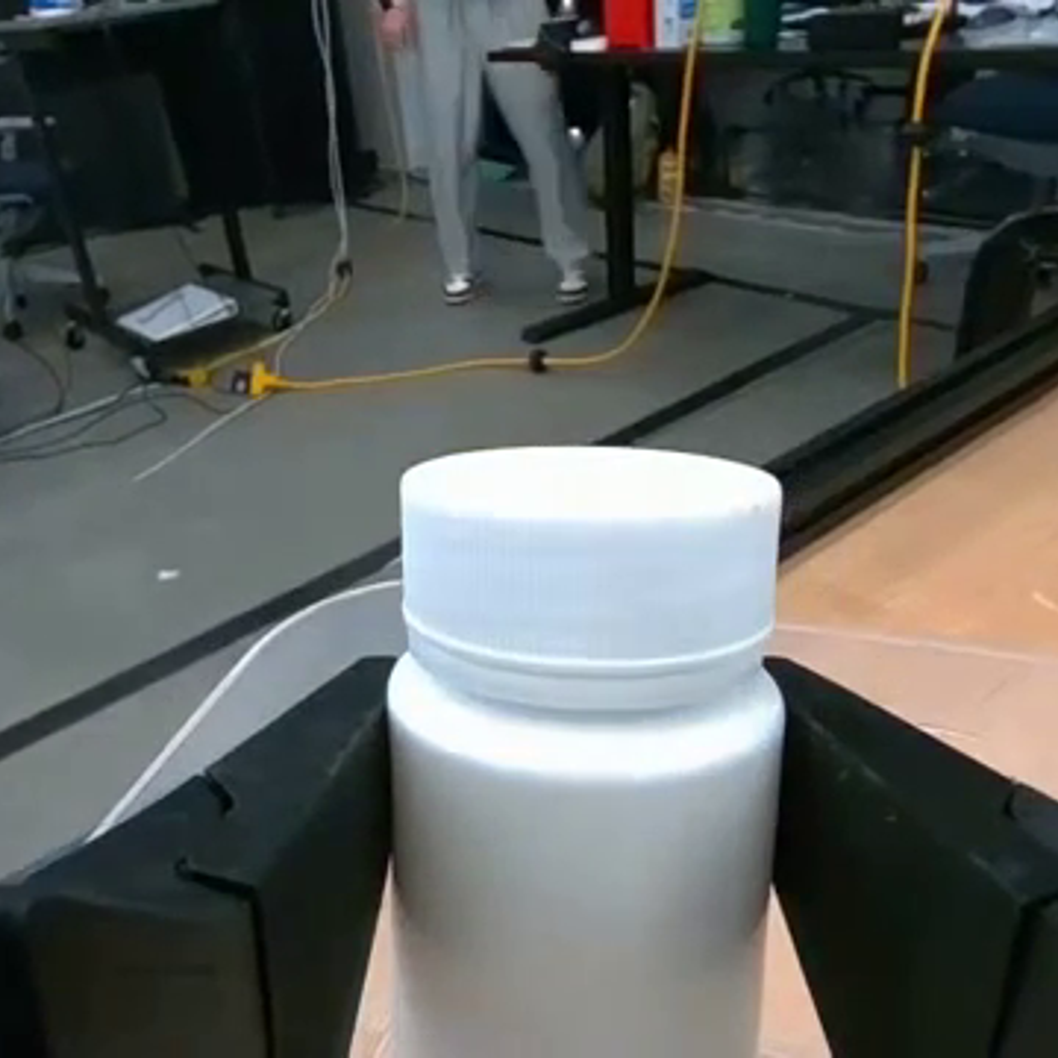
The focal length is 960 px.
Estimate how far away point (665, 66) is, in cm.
201.2
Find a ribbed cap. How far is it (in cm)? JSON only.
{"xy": [586, 553], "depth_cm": 8.5}
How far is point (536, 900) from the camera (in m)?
0.09
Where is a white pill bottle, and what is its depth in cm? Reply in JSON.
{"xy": [586, 715], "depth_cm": 8.8}
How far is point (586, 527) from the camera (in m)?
0.08
